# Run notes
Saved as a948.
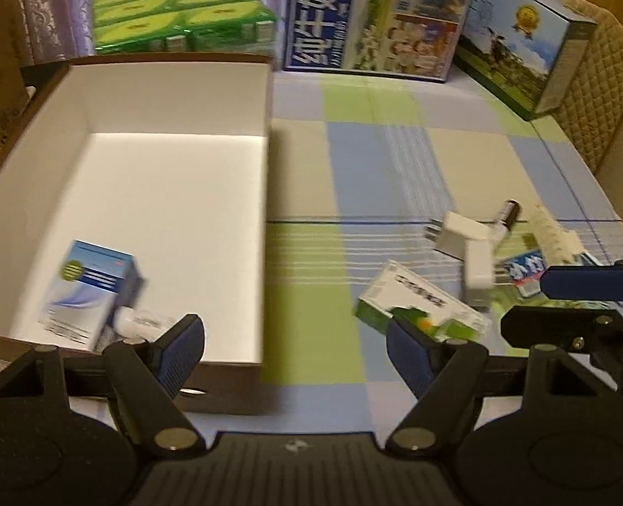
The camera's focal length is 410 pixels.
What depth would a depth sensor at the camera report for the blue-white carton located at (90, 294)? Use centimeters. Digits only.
29.6

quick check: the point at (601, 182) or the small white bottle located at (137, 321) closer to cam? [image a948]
small white bottle located at (137, 321)

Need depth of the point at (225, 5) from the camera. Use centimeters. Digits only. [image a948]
52.4

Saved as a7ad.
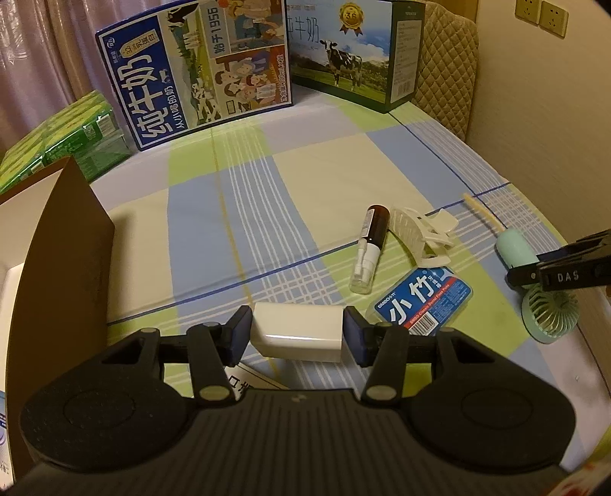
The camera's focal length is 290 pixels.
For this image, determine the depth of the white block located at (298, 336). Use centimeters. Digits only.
14.1

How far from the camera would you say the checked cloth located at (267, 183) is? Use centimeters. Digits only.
33.7

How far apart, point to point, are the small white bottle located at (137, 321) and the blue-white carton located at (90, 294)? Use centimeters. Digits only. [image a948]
4.6

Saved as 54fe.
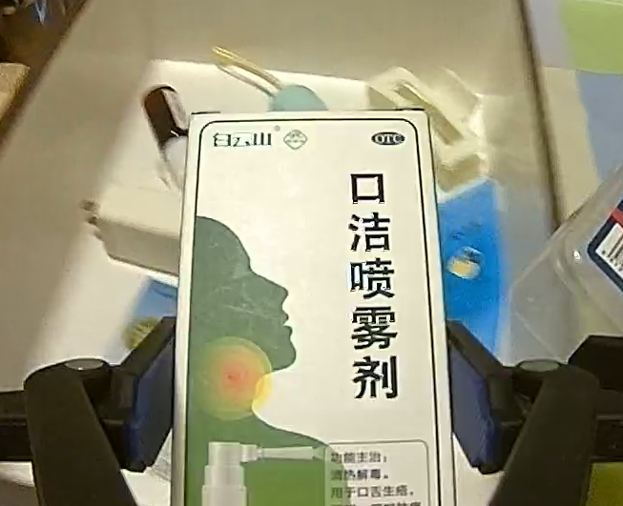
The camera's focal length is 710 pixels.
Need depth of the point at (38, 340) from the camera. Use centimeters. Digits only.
35.6

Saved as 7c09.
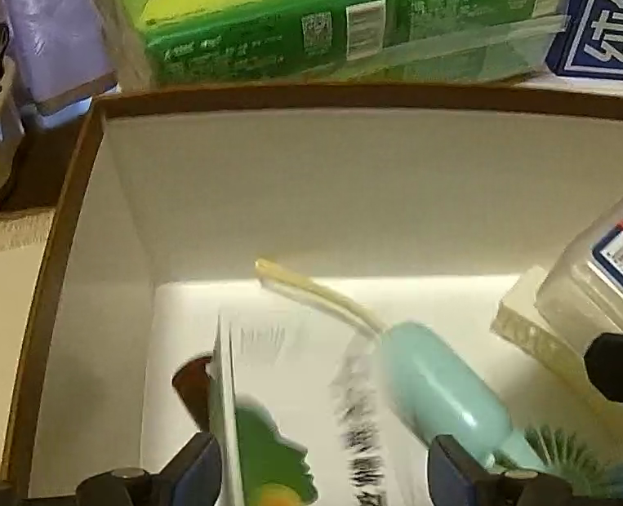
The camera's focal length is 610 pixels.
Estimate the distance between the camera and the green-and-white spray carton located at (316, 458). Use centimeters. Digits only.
24.1

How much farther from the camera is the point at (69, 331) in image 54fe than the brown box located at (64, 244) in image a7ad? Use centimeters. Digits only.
17.8

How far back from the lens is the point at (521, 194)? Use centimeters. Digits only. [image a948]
49.4

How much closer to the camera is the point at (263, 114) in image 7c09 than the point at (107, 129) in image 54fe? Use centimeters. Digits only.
21.7

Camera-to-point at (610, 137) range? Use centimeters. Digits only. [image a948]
84.4

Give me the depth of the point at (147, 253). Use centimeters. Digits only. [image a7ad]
28.1

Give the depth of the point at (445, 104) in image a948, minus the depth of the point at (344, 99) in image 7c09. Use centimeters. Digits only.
38.4

